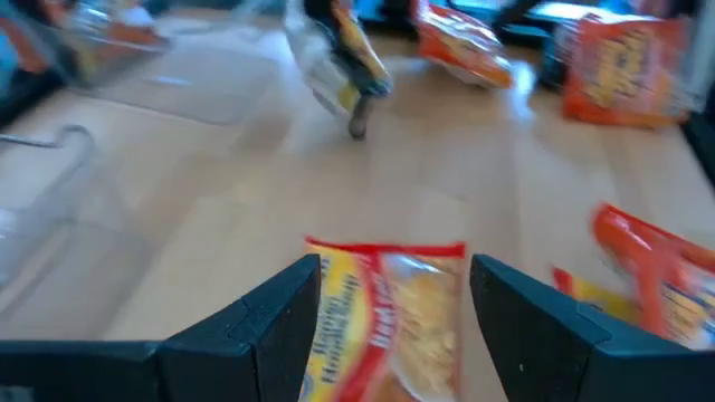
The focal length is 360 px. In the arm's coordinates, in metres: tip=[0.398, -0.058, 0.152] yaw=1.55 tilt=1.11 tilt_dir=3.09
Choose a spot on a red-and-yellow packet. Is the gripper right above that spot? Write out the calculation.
Red-and-yellow packet: pixel (623, 85)
Where the gripper would land: (366, 393)
Offset right in the picture ≈ 0.282 m
Offset up in the picture ≈ 0.300 m
Picture right, in the arm's axes = (cos(yaw), sin(yaw)) = (cos(1.55), sin(1.55)) = (0.021, 1.000)
Picture up, in the arm's axes = (-sin(yaw), cos(yaw)) = (-1.000, 0.021)
Move = offset right * picture right + offset up * picture up = 0.282 * (0.021, 1.000) + 0.300 * (-1.000, 0.021) = (-0.294, 0.288) m
New position = tip + move = (0.398, -0.058) + (-0.294, 0.288) = (0.104, 0.230) m
Distance to move = sqrt((-0.294)^2 + 0.288^2) = 0.412 m
Lined up (within 0.02 m)? 0.412 >= 0.02, so no
